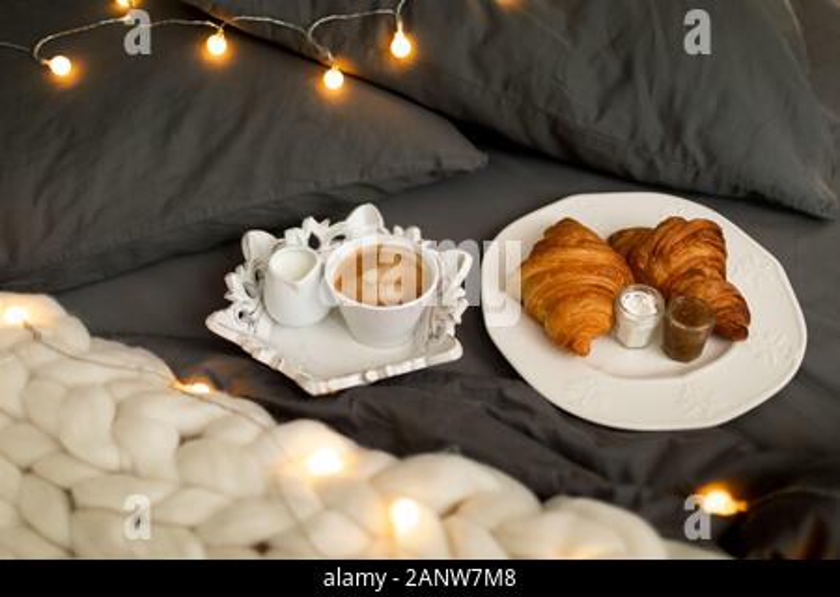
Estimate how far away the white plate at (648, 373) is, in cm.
96.3
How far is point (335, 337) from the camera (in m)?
0.98
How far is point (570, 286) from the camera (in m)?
0.99
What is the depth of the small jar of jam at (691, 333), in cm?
94.8
